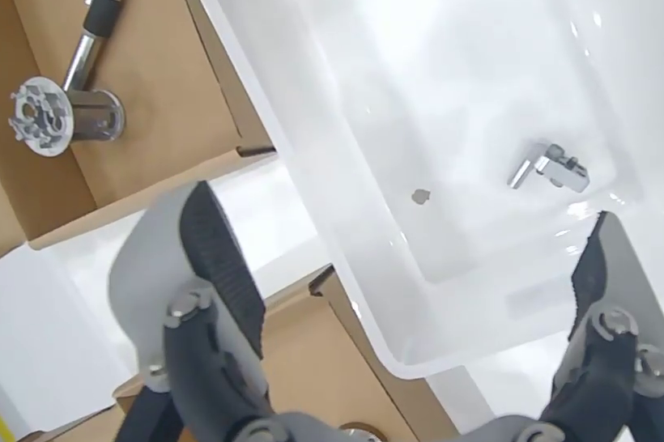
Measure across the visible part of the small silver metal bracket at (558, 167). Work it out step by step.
True span ≈ 4.3 cm
Edges: (519, 165), (586, 170)
Span in the image = √((586 - 519)² + (170 - 165)²) = 67 px
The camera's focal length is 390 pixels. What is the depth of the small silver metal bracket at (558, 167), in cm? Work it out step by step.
Depth = focal length × true span / span in the image = 390 × 4.3 / 67 = 25.0 cm
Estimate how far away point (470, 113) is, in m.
0.270
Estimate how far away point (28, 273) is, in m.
1.108
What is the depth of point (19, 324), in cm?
117.1
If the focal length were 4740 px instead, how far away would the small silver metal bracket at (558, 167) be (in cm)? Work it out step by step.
Depth = focal length × true span / span in the image = 4740 × 4.3 / 67 = 304.2 cm
